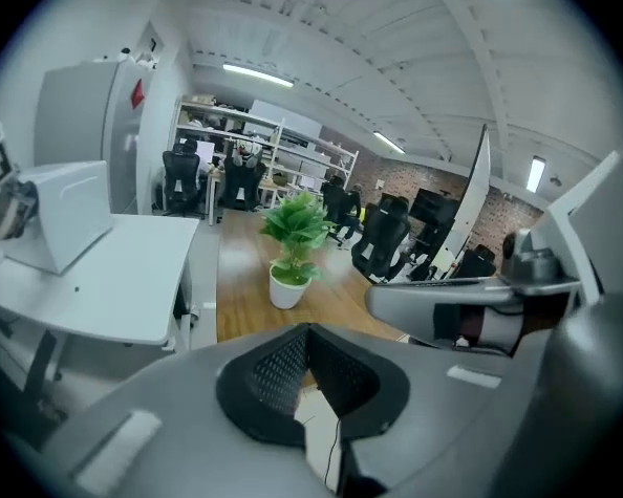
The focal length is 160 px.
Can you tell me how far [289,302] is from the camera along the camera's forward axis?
0.396 metres

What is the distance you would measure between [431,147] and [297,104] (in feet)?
11.630

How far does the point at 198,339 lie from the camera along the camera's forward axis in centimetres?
82.4

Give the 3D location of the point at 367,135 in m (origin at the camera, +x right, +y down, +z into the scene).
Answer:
(1.725, -3.474, 4.107)

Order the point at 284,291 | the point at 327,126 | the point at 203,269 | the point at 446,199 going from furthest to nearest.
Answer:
the point at 327,126
the point at 446,199
the point at 203,269
the point at 284,291

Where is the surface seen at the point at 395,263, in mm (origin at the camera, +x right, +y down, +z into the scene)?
(916, 159, 1601)

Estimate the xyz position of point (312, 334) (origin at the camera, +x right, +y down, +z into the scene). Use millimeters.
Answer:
(0, 57, 98)

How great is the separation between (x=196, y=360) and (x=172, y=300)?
1.183ft

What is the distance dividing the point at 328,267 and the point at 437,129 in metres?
4.008

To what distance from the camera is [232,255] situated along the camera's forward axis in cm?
54.3

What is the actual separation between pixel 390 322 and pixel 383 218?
1473mm

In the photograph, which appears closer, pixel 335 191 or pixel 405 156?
pixel 335 191

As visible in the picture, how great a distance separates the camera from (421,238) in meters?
3.382

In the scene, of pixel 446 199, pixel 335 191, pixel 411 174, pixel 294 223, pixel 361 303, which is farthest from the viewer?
pixel 411 174

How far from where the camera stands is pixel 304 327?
0.099 meters

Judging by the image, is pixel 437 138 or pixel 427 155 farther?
pixel 427 155

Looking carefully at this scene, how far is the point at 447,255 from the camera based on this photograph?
728 millimetres

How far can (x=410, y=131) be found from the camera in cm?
295.5

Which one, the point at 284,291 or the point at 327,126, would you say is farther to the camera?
the point at 327,126

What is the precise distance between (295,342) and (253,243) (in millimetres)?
629

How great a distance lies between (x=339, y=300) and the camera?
50.8 cm

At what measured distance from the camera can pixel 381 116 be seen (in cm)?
294.3

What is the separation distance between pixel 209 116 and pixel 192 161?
5.591 feet
